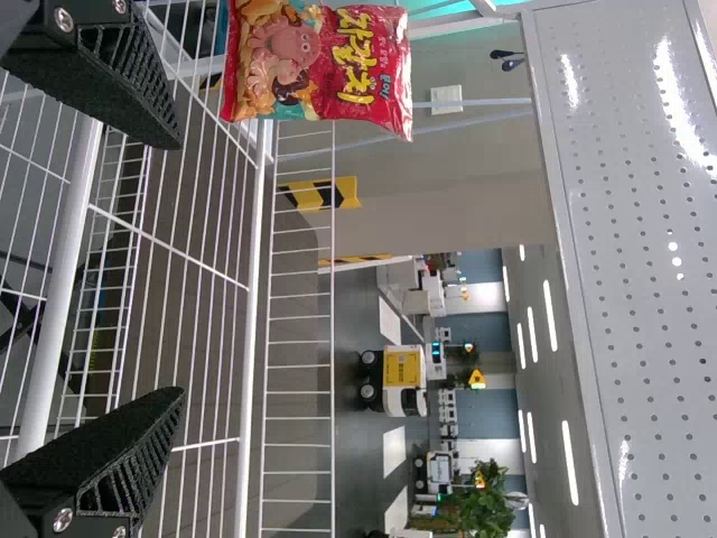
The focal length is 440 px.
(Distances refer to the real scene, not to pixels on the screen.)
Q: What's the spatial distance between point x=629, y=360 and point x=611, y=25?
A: Best guess: 15.4 in.
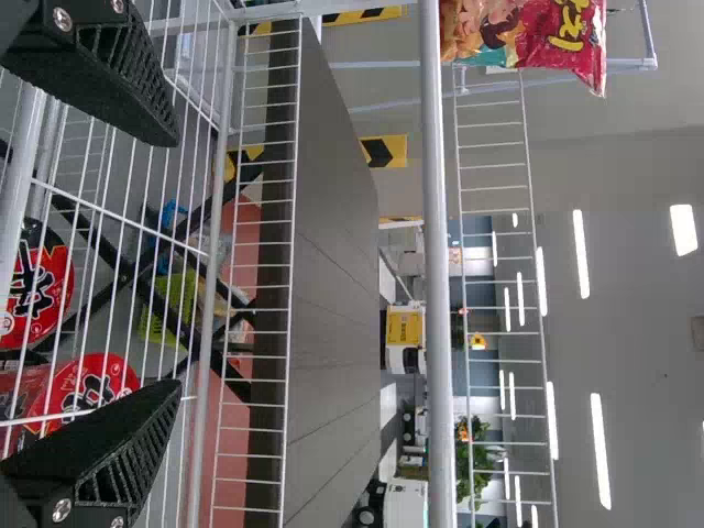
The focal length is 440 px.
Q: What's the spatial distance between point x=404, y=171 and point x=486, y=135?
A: Best guess: 13.6 in.
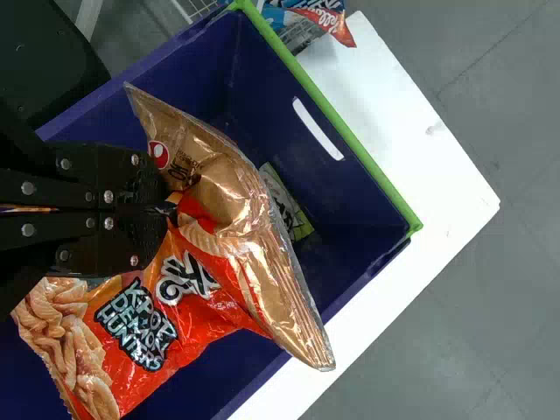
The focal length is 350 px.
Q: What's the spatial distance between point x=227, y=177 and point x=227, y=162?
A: Best guess: 0.3 in.
